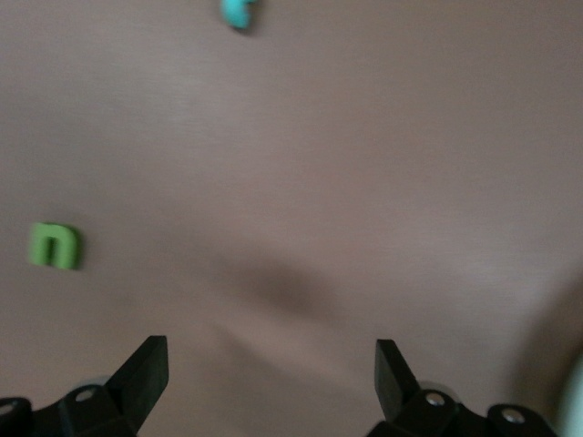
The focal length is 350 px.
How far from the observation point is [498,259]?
20.3 centimetres

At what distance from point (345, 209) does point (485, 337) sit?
11.2cm

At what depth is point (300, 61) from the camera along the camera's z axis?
0.19 metres

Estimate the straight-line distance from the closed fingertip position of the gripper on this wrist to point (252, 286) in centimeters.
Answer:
4.9

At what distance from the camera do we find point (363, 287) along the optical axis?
8.03 inches

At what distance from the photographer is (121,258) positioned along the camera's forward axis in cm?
20.2

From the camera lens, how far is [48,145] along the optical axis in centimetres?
19.7

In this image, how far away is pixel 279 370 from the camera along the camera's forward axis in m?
0.21

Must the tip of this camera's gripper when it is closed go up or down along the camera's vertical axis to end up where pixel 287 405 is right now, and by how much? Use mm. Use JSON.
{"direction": "down", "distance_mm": 47}

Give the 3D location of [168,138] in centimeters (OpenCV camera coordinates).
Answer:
(-7.0, -4.7, 19.7)

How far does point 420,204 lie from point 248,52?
0.421 ft

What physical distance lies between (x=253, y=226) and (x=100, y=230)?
88 millimetres

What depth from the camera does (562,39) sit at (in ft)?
0.64

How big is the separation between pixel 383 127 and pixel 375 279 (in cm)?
8.6

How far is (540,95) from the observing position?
19.6 cm

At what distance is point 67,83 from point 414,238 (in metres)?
0.21

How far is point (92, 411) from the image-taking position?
102 millimetres

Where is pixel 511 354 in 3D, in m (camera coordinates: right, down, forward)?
(0.128, 0.078, 0.206)

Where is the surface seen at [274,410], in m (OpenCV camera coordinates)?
(-0.012, 0.112, 0.209)

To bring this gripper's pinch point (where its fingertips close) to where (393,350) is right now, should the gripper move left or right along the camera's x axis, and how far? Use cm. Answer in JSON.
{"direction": "right", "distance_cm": 4.9}

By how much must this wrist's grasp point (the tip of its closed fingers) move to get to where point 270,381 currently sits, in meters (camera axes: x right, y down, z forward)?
(-0.004, 0.031, 0.043)

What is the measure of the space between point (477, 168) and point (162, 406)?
230mm
